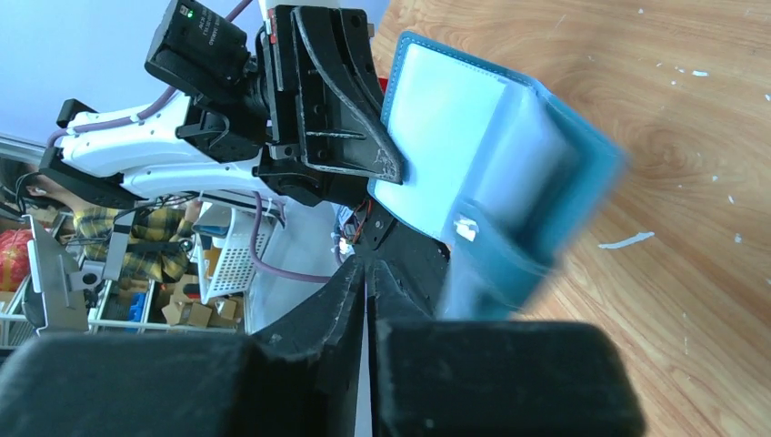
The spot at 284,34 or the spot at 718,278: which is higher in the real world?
The spot at 284,34 is higher.
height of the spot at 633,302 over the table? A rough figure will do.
Its height is 0 cm.
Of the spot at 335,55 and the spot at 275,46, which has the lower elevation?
It's the spot at 335,55.
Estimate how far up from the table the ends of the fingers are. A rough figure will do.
The tips are 18 cm up.
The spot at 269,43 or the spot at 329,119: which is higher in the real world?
It's the spot at 269,43.
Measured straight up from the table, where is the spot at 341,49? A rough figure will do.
Its height is 17 cm.
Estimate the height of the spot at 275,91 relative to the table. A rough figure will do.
It's 20 cm up.
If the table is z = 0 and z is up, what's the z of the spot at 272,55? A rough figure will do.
Its height is 21 cm.
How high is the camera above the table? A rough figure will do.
The camera is at 25 cm.
